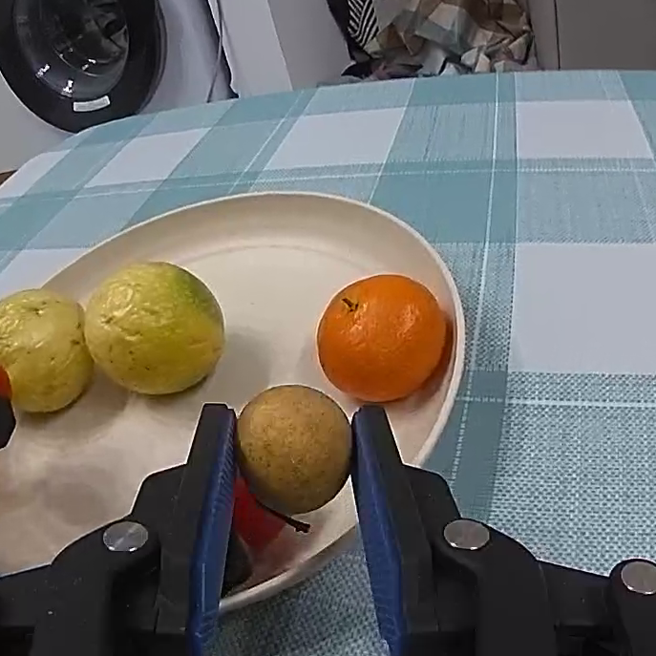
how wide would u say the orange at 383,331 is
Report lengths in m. Approx. 0.039 metres
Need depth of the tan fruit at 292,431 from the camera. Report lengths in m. Approx. 0.108 metres
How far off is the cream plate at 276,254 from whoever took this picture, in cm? Approx. 25.8 centimetres
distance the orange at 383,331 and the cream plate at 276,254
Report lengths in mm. Approx. 98 millimetres
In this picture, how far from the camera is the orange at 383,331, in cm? Approx. 17.0 centimetres
